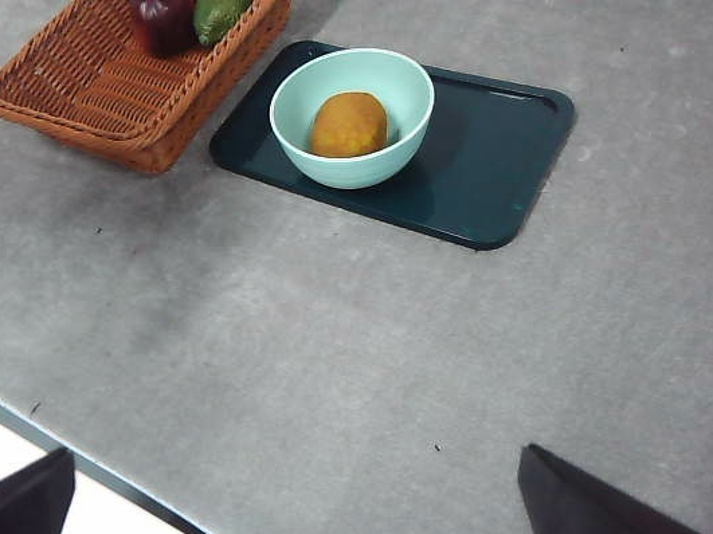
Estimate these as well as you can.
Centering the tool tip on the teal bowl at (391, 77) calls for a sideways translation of 0.073 m right.
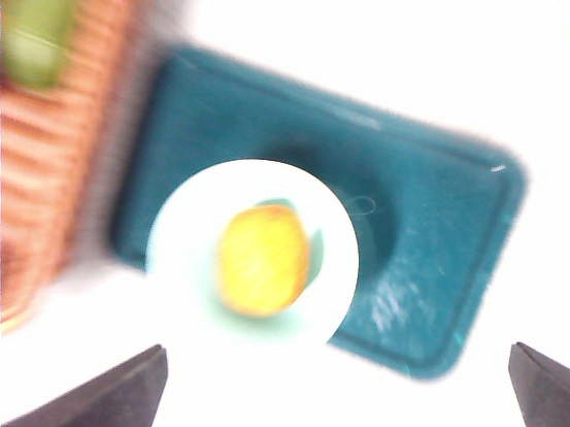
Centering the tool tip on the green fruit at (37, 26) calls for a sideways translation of 0.177 m left.
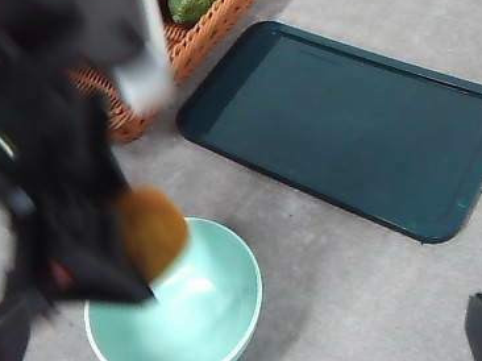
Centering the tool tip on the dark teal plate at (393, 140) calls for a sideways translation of 0.124 m right.
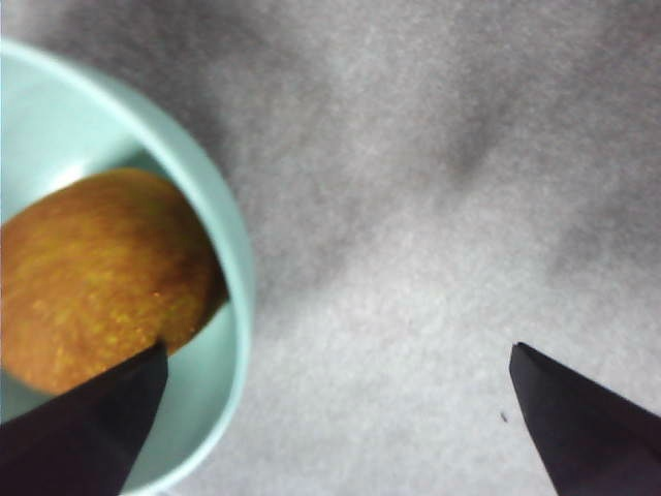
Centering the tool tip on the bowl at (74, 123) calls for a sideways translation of 0.081 m left.
